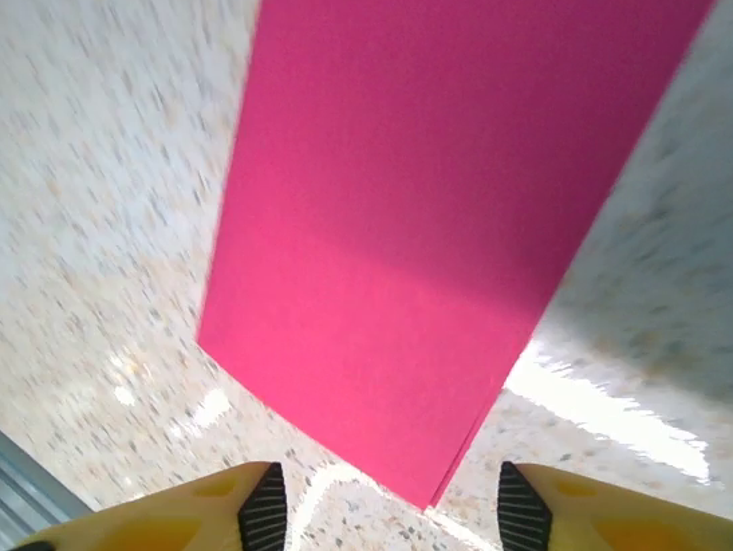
[request] What is the depth value of pixel column 6, row 272? Use a full sentence.
[reply] The z-distance from the camera to pixel column 6, row 272 is 24.3 centimeters.
[request] How far is pixel column 477, row 343 away from pixel column 629, row 51? Use a full sentence.
[reply] The segment joining pixel column 477, row 343 and pixel column 629, row 51 has a length of 6.9 centimeters.
[request] Estimate the distance from the camera to pixel column 477, row 343. Tell me briefly.
[reply] Pixel column 477, row 343 sits 12.7 centimeters from the camera.
[request] What depth would a depth sensor at the camera report for pixel column 383, row 86? Use a full sentence.
[reply] The distance between the lens and pixel column 383, row 86 is 12.3 centimeters.
[request] What's the range from the camera to pixel column 629, row 51? Use a full sentence.
[reply] The distance from the camera to pixel column 629, row 51 is 9.6 centimeters.
[request] Distance of pixel column 442, row 479 from the lens? Use a full sentence.
[reply] Relative to the camera, pixel column 442, row 479 sits at a depth of 14.3 centimeters.
[request] Say the depth of pixel column 296, row 294. Use a full sentence.
[reply] The z-distance from the camera to pixel column 296, row 294 is 15.4 centimeters.
[request] Not the pixel distance, the real one: how far is pixel column 383, row 86 from pixel column 296, row 294? Use a full sentence.
[reply] The direct distance between pixel column 383, row 86 and pixel column 296, row 294 works out to 6.3 centimeters.
